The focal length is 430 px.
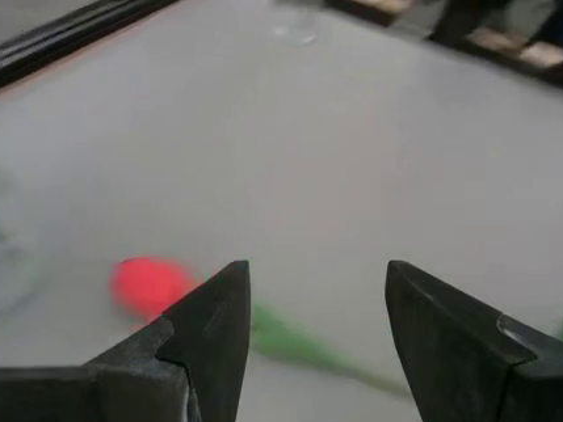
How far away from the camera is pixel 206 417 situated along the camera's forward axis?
0.067 metres

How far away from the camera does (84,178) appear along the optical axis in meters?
0.333

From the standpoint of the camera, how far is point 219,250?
1.015 feet

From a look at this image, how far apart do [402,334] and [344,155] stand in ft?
1.064

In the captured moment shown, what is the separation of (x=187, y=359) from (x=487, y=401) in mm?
45

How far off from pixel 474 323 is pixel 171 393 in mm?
50

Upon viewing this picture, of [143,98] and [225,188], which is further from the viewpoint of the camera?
[143,98]

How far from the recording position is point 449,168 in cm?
42.2

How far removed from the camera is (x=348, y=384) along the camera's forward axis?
258 millimetres

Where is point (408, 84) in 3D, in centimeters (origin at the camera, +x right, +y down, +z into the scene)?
(15.7, -15.6, 52.2)

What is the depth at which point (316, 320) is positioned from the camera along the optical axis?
0.284 m

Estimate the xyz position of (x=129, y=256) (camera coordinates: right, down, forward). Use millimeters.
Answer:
(-105, 31, 293)

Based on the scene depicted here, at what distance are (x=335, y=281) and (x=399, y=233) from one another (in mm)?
79

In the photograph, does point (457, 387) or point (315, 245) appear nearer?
point (457, 387)

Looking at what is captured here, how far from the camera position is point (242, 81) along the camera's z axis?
0.465 m

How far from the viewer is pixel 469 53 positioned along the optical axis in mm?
605

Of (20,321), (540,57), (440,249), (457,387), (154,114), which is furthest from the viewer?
(540,57)

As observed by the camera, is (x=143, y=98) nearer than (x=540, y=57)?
Yes

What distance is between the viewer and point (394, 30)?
60.7 centimetres

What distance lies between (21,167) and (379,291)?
291 mm

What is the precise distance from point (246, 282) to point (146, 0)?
54.8 cm

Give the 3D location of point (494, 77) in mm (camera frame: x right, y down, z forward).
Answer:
(291, -182, 578)

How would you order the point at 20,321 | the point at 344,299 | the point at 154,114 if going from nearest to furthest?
the point at 20,321 → the point at 344,299 → the point at 154,114
